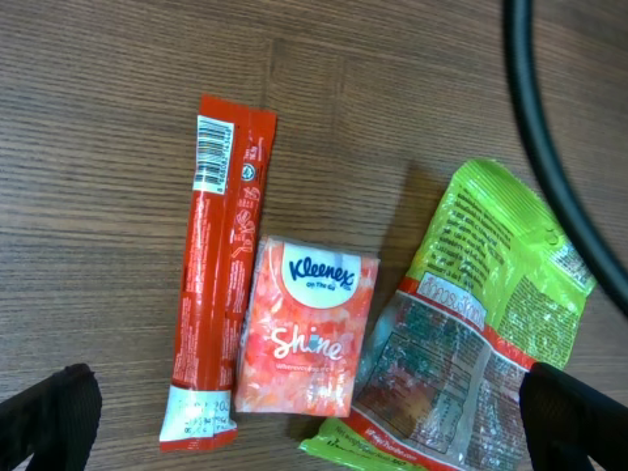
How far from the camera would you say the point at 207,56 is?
0.186 m

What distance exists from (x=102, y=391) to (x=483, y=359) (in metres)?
0.190

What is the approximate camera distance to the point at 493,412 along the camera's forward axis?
0.239 m

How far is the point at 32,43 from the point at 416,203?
0.613 ft

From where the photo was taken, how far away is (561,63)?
26.3 centimetres

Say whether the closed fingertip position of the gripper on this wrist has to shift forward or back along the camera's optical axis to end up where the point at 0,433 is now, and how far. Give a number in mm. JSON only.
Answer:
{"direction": "back", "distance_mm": 29}

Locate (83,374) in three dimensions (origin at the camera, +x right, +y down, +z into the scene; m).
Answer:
(-0.049, 0.030, 0.089)

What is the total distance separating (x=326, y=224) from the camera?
212 millimetres

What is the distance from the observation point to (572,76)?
0.876 ft

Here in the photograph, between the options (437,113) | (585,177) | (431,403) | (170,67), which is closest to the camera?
(170,67)

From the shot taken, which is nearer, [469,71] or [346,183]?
[346,183]

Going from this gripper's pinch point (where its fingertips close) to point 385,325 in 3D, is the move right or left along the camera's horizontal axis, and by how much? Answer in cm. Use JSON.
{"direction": "right", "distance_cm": 3.7}

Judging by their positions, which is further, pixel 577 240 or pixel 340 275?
pixel 577 240

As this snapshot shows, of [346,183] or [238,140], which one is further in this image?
[346,183]

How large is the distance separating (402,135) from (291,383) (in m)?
0.136

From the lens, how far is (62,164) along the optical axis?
16.8 centimetres

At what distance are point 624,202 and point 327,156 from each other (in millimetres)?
227

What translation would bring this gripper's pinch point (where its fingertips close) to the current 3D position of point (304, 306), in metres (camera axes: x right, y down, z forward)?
(-0.003, -0.004, 0.084)

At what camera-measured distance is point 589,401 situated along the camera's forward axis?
74 millimetres

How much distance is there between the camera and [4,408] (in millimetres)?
71

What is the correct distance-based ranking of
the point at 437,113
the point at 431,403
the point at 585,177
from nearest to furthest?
the point at 431,403, the point at 437,113, the point at 585,177

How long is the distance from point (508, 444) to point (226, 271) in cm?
19.4

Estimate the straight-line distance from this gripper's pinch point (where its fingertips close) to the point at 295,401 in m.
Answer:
0.096

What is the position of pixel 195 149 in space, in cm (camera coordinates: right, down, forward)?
(-5.2, -3.8, 18.6)

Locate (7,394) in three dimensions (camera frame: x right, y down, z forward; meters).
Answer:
(-0.122, 0.063, 0.167)

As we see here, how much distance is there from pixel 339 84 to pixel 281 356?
0.132 meters

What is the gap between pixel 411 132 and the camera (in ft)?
0.743
